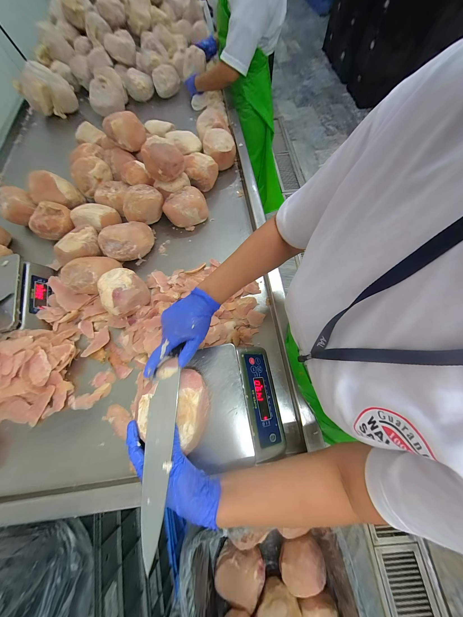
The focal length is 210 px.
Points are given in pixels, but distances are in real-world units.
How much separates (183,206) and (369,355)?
0.64 m

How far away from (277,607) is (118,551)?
0.44 metres

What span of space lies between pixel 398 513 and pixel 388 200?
1.061 feet

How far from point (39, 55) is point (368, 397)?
2282mm

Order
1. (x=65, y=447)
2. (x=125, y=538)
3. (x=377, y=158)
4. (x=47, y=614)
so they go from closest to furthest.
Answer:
(x=377, y=158) < (x=47, y=614) < (x=65, y=447) < (x=125, y=538)

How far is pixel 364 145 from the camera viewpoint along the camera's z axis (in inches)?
8.28

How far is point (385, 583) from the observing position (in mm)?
1049

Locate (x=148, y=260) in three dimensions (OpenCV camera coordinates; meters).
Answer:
(-0.275, -0.161, 0.690)

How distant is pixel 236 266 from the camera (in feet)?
1.29

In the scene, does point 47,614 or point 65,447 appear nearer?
point 47,614

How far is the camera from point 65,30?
1.30 m

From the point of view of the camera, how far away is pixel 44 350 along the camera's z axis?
51.8cm

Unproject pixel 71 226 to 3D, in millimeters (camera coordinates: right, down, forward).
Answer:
(-538, -274, 697)

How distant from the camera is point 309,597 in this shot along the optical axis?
0.56m

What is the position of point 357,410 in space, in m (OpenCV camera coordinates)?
(0.139, 0.112, 0.230)

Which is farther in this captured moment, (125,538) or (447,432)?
(125,538)

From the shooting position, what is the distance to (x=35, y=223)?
2.119 feet

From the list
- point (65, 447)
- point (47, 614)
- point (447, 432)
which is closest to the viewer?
point (447, 432)

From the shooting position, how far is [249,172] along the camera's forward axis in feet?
2.42

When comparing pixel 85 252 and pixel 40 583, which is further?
pixel 85 252

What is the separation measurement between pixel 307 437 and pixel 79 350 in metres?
0.61

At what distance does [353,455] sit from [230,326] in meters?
0.35

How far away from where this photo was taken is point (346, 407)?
241 mm
